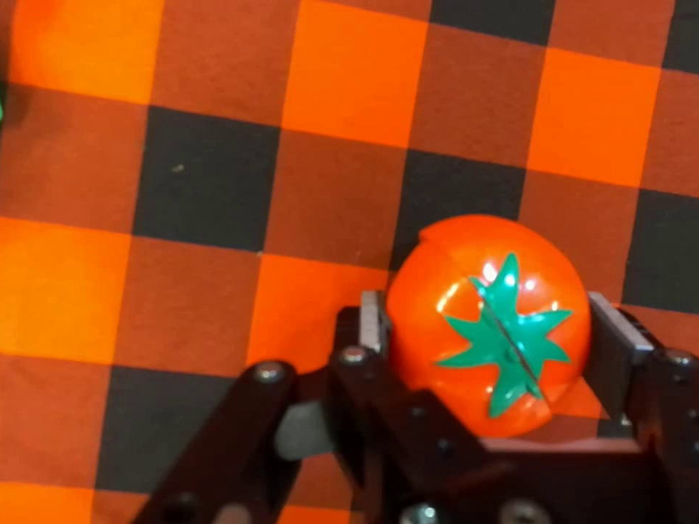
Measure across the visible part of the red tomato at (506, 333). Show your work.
True size ≈ 5.9 cm
Edge pixels: (404, 262), (575, 381)
Size in the image = √((575 - 404)² + (381 - 262)²) = 208 px
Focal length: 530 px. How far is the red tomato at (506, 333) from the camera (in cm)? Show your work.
Distance from the camera = focal length × true size / size in the image = 530 × 5.9 / 208 = 15.0 cm
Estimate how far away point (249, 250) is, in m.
0.174
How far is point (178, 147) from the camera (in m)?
0.171
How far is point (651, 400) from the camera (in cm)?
10.9
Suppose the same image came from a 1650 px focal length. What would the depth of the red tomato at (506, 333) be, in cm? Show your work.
Distance from the camera = focal length × true size / size in the image = 1650 × 5.9 / 208 = 46.8 cm
